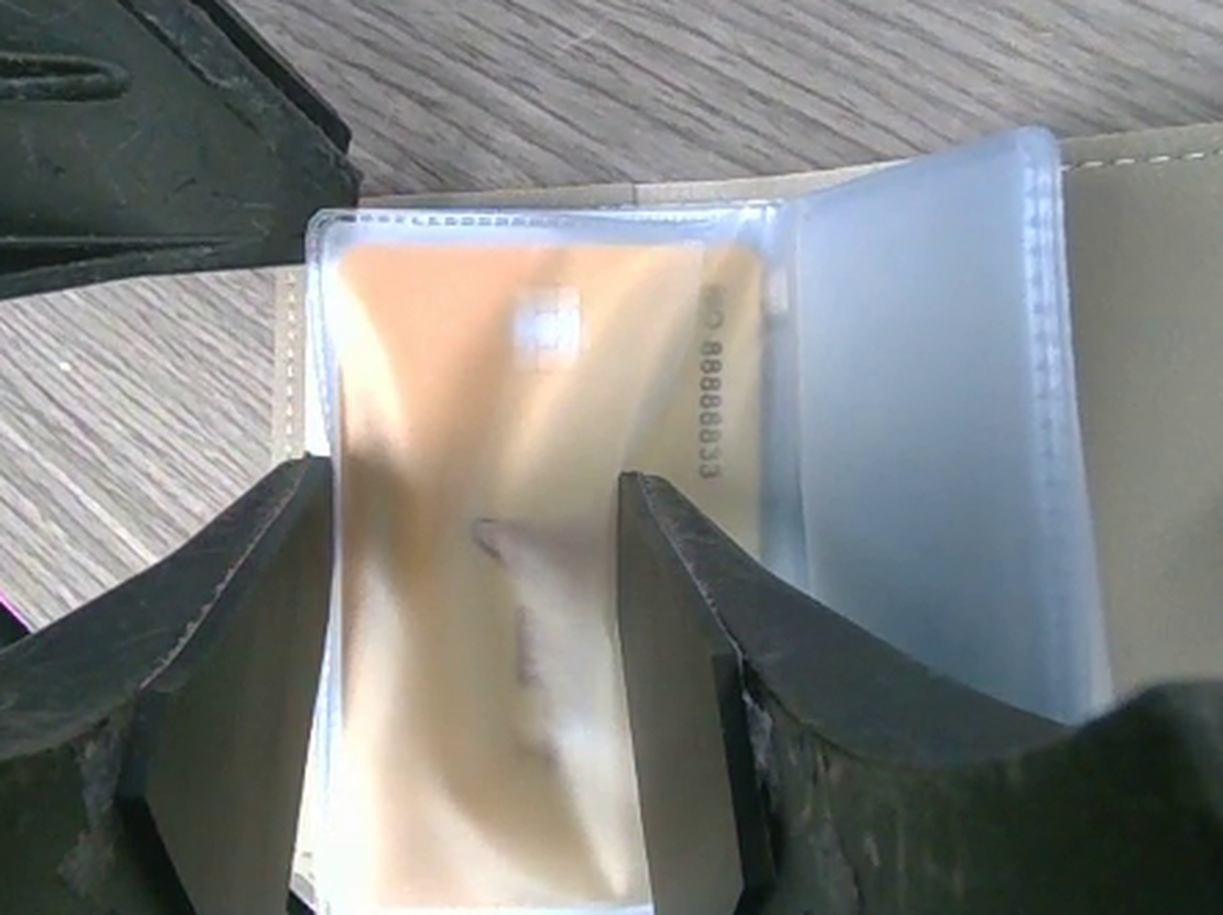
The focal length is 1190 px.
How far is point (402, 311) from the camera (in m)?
0.150
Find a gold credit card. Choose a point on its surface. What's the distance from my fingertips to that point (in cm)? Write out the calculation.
Where the fingertips would meet: at (463, 499), depth ≈ 14.9 cm
Gold credit card: at (551, 366), depth ≈ 15.2 cm
Ahead = object depth - fingertip depth = 15.2 - 14.9 = 0.3 cm
Right of the fingertips ≈ 1.1 cm
Down from the fingertips ≈ -1.7 cm
Distance = sqrt(ahead^2 + right^2 + down^2) = sqrt(0.3^2 + 1.1^2 + (-1.7)^2) = 2.0 cm
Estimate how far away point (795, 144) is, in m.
0.154
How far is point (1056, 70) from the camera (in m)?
0.140
